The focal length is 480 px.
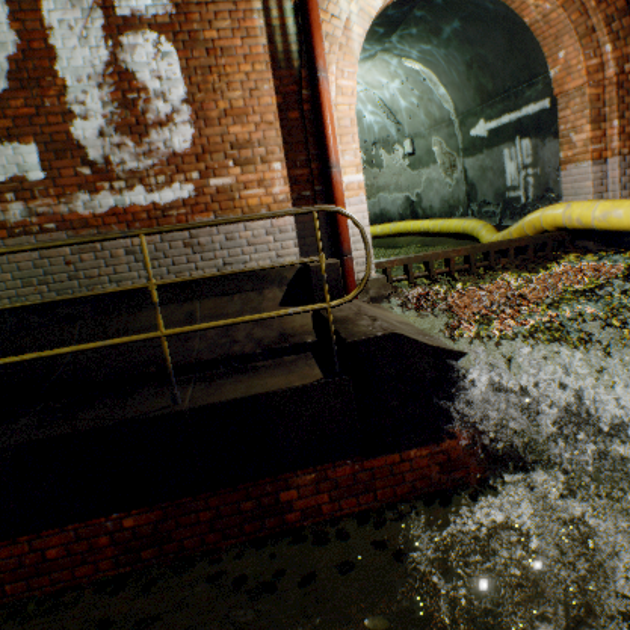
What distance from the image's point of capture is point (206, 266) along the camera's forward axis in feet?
18.9

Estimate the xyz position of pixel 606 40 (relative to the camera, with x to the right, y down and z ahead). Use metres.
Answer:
(3.75, -3.54, 5.79)

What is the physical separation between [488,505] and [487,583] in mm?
792

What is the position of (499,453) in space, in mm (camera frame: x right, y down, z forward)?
(1648, 1223, 4203)

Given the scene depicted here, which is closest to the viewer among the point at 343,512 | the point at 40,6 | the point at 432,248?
the point at 343,512

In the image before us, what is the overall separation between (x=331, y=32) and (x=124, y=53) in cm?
224

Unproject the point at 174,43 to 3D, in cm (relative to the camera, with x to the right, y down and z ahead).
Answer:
(-150, -295, 527)

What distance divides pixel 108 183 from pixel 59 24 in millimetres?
1623

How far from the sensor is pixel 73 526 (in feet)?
12.4

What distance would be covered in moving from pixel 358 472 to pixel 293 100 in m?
4.12

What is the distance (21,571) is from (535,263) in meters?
7.47

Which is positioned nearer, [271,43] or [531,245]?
[271,43]

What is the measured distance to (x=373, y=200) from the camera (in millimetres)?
14886

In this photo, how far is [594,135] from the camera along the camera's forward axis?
6176mm

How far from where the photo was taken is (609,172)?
20.6ft

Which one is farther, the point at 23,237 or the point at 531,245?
the point at 531,245

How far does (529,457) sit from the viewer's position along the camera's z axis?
426cm

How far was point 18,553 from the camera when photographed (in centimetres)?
377

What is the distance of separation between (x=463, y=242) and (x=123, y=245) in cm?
801

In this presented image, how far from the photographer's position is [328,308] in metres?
3.80

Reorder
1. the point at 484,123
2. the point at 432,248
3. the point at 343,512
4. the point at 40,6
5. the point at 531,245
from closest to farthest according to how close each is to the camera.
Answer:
1. the point at 343,512
2. the point at 40,6
3. the point at 531,245
4. the point at 484,123
5. the point at 432,248

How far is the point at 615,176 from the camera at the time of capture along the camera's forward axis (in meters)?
6.19

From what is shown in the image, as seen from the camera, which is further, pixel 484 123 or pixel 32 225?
pixel 484 123
